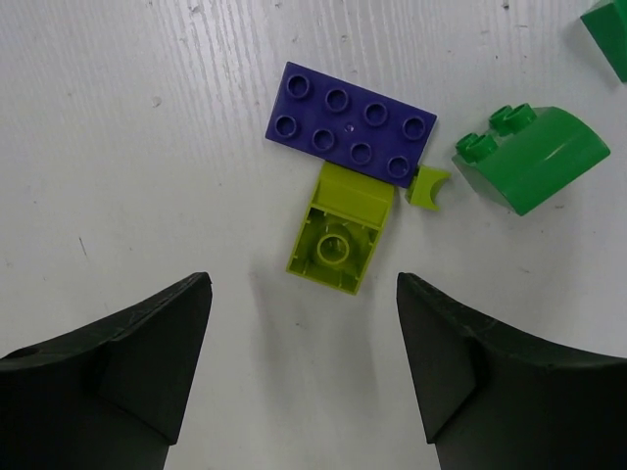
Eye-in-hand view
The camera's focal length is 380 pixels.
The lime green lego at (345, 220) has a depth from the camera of sixteen centimetres.
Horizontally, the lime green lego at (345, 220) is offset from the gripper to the right.
